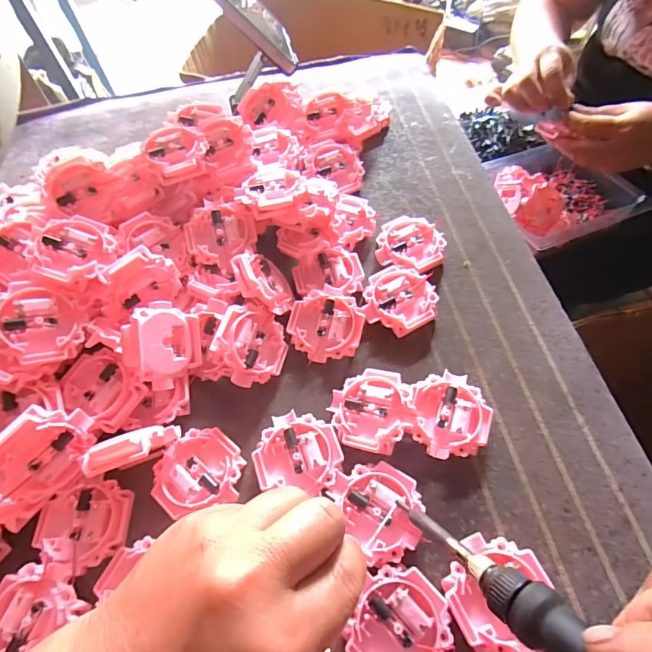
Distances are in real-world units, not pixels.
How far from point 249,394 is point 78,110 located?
0.417 meters

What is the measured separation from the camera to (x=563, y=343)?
0.305m

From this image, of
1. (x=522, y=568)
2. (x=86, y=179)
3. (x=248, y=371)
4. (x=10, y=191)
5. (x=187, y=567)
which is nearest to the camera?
(x=187, y=567)

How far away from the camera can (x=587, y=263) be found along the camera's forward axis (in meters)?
0.763

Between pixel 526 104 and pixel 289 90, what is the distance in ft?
1.039

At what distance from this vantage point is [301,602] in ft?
0.515

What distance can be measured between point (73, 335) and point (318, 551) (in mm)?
204

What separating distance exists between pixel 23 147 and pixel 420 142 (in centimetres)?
41.8

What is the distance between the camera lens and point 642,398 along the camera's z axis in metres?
0.707

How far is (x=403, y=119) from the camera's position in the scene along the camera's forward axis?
1.449 ft

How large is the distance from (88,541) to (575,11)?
2.986 ft

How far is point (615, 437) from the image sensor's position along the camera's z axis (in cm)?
27.2

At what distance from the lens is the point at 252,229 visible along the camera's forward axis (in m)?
0.333

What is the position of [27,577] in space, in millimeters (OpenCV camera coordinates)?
(-161, 135, 233)

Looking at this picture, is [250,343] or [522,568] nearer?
[522,568]

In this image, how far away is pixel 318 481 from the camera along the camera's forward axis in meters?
0.253

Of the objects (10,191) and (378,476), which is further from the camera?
(10,191)

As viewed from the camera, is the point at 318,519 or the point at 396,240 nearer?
the point at 318,519

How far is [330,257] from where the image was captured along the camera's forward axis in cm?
33.9

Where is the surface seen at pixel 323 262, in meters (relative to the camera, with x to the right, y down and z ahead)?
(-0.002, -0.050, 0.338)

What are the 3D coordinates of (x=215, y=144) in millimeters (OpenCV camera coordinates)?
(-88, -145, 344)

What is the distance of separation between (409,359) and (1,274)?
0.295 meters

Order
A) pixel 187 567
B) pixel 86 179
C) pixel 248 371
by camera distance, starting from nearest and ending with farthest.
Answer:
1. pixel 187 567
2. pixel 248 371
3. pixel 86 179
